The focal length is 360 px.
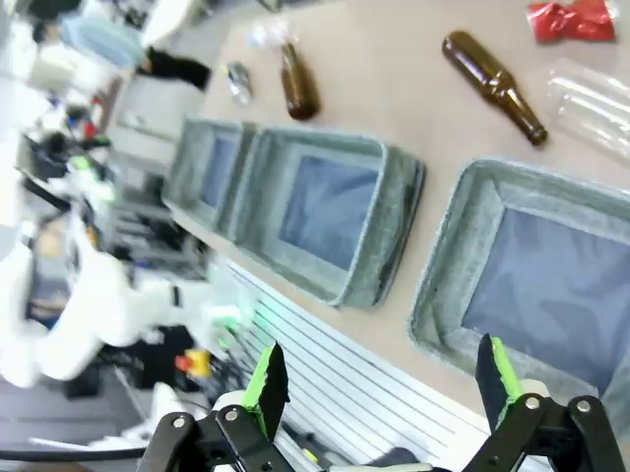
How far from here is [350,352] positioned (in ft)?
2.230

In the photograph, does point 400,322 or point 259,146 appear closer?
point 400,322

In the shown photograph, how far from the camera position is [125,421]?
8.888 ft

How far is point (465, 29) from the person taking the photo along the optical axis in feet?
1.402

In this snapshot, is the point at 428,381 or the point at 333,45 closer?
the point at 428,381

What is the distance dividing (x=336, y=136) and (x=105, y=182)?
204.8cm

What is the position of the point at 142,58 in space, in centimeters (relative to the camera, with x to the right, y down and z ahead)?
(-100.4, -113.1, 178.8)

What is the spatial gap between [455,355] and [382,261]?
0.150 meters

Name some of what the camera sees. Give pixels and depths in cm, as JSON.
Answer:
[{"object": "red can", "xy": [571, 20], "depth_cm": 28.5}]

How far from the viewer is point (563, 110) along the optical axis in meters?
0.335

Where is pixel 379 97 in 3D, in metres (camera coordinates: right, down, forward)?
(0.110, -0.235, 0.526)

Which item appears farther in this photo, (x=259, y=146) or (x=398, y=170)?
(x=259, y=146)

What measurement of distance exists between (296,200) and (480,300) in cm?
35.1

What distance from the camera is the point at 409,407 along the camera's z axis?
56.5cm

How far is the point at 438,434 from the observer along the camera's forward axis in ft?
1.683

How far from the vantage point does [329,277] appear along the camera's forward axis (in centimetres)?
54.4

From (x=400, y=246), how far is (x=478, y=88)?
231 millimetres

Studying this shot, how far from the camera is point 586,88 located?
1.020 feet
